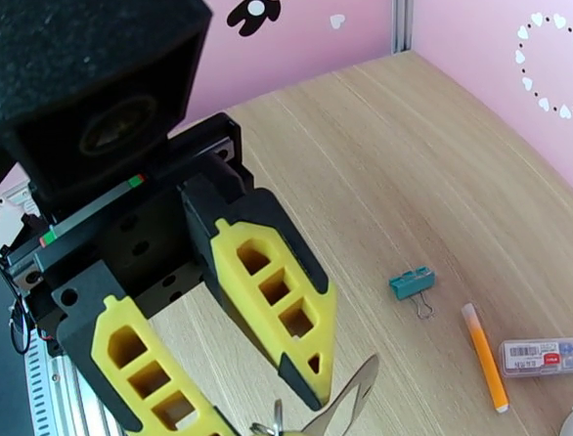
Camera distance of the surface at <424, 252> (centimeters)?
I'd estimate 50.2cm.

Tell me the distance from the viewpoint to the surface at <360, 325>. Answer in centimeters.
The depth is 45.2cm.

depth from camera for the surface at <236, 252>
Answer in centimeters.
Roughly 12.4cm.

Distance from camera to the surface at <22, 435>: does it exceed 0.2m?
Yes

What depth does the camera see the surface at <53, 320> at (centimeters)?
Estimated at 12.8cm.

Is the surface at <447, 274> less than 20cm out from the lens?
No

